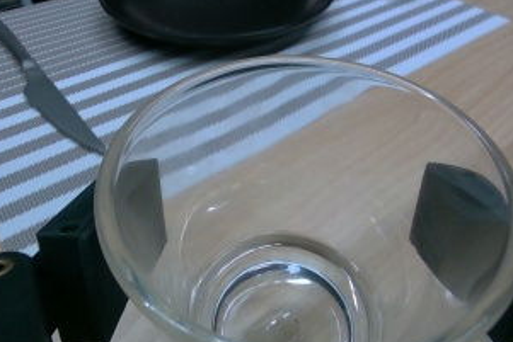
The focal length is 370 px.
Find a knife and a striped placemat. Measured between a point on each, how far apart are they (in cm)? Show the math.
Knife: at (46, 99), depth ~ 25.7 cm
Striped placemat: at (392, 31), depth ~ 33.4 cm
Difference in the image plane ~ 28.1 cm
Depth difference = 33.4 - 25.7 = 7.7 cm
Total distance = sqrt(difference in the image plane**2 + depth difference**2) = sqrt(28.1**2 + 7.7**2) = 29.1 cm
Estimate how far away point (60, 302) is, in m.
0.07
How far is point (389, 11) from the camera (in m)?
0.36
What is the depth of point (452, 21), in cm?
34.9
